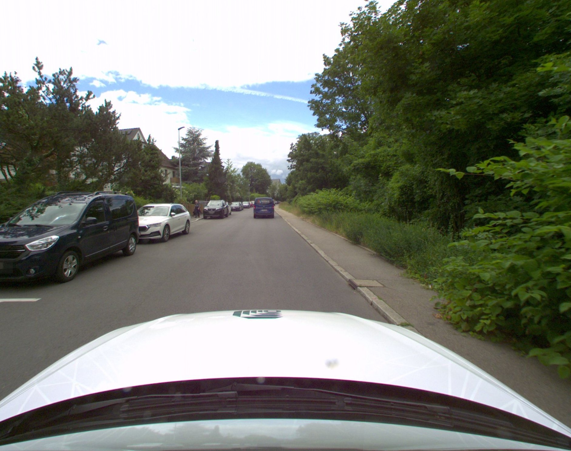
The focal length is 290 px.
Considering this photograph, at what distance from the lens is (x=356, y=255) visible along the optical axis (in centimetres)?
815

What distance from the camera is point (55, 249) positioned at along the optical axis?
5057 mm

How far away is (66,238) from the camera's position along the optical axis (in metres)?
5.28

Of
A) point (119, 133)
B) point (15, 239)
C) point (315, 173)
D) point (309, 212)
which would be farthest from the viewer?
point (315, 173)

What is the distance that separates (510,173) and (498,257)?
3.00ft

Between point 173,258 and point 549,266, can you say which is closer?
point 549,266

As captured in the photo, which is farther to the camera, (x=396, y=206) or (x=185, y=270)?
(x=396, y=206)

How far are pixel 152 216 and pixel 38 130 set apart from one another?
4574mm

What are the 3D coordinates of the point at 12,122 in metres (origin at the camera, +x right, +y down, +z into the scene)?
(-7.47, -2.76, 7.05)

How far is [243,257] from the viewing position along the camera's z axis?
26.4 feet

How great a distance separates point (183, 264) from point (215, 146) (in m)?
64.1

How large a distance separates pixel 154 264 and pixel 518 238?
6.74 meters

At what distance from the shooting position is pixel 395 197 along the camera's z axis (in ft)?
42.8

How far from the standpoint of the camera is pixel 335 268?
22.6 ft

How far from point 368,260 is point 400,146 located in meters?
9.49

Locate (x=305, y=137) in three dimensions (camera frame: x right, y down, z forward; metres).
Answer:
(2.37, -10.96, 36.64)

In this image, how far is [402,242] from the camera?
680 centimetres

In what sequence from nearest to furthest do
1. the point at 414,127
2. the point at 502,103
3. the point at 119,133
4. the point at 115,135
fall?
the point at 502,103
the point at 414,127
the point at 115,135
the point at 119,133

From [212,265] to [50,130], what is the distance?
266 inches

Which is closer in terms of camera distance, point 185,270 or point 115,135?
point 185,270

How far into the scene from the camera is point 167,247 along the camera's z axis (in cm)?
968

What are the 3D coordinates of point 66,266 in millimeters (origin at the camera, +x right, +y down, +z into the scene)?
(-4230, 788, 5313)

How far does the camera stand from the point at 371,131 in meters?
18.3
